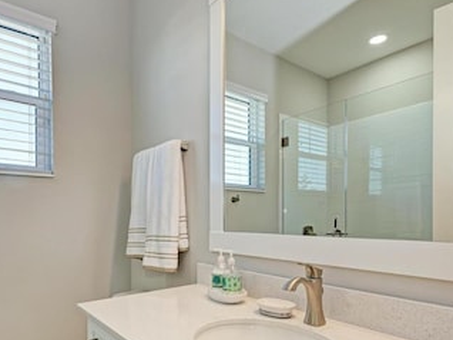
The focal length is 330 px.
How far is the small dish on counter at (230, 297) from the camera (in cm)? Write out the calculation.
Edges: (207, 295), (247, 298)
Physical size ≈ 14.1 cm
Size in pixels = √((247 - 207)² + (298 - 295)²) = 40 px
Distance from the camera = focal length · physical size / size in pixels = 330 · 14.1 / 40 = 116.3 cm
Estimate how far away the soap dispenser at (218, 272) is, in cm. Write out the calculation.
Edges: (222, 251), (216, 288)
Physical size ≈ 14.1 cm
Size in pixels = √((222 - 216)² + (288 - 251)²) = 37 px
Distance from the camera = focal length · physical size / size in pixels = 330 · 14.1 / 37 = 125.8 cm
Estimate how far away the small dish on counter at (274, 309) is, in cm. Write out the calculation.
Edges: (257, 305), (295, 310)
Physical size ≈ 11.8 cm
Size in pixels = √((295 - 257)² + (310 - 305)²) = 38 px
Distance from the camera = focal length · physical size / size in pixels = 330 · 11.8 / 38 = 102.5 cm
